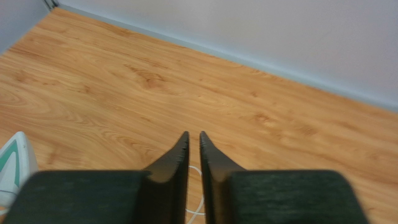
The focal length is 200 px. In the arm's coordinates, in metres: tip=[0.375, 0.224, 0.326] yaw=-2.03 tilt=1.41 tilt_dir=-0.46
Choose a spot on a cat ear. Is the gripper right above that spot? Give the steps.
Cat ear: pixel (13, 163)
Going straight down, the gripper lands at: (190, 195)
Offset right in the image ≈ -0.133 m
Offset up in the image ≈ -0.020 m (measured in the arm's xy plane; from this camera angle, the point appears above the landing spot)
Image right, in the arm's axes = (cos(yaw), sin(yaw)) = (cos(-2.03), sin(-2.03)) = (-0.443, -0.896)
Image up, in the arm's axes = (-sin(yaw), cos(yaw)) = (0.896, -0.443)
Move = offset right · image right + offset up · image up = -0.133 · (-0.443, -0.896) + (-0.020) · (0.896, -0.443) = (0.041, 0.128) m
New position = tip + move = (0.375, 0.224) + (0.041, 0.128) = (0.416, 0.352) m
Distance to move = √(0.041² + 0.128²) = 0.134 m
Lined up (within 0.02 m)? 0.134 ≥ 0.02, so no
